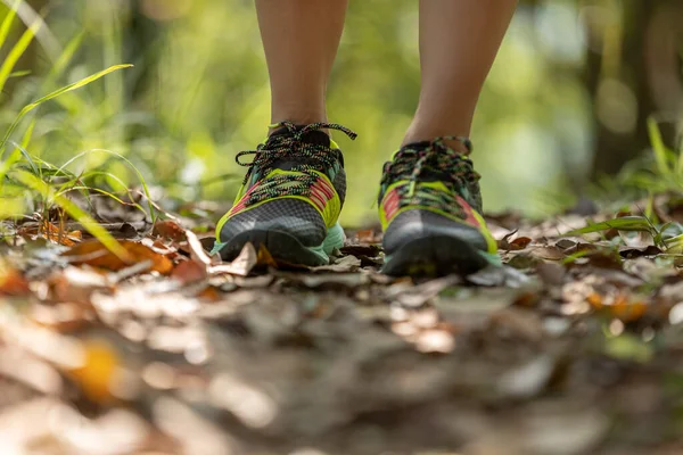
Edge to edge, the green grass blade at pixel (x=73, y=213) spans 1.0 cm.
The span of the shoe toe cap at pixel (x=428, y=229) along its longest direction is 8.8 cm.
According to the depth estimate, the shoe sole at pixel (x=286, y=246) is 99.2 cm from the camera.
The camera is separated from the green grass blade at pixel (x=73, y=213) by 88.1 cm.
